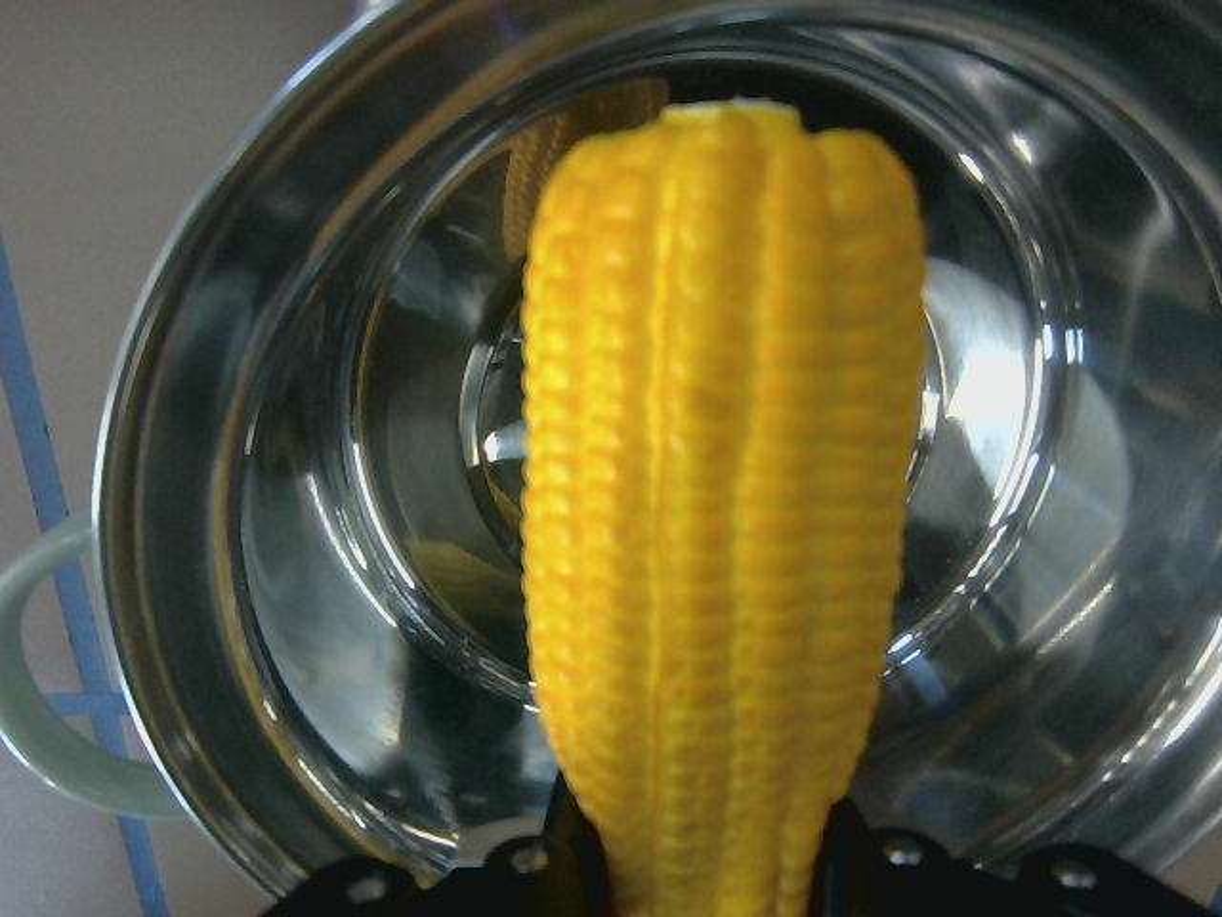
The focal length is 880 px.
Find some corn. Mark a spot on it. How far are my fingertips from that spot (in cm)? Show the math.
Where the fingertips would meet: at (684, 779), depth ≈ 16.0 cm
Corn: at (722, 300), depth ≈ 8.9 cm
Forward = object depth - fingertip depth = 8.9 - 16.0 = -7.1 cm
Right of the fingertips ≈ -0.1 cm
Down from the fingertips ≈ -7.4 cm
Total distance = sqrt(forward^2 + right^2 + down^2) = sqrt((-7.1)^2 + (-0.1)^2 + (-7.4)^2) = 10.3 cm
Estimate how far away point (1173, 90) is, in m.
0.15
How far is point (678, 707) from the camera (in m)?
0.10
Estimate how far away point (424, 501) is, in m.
0.25
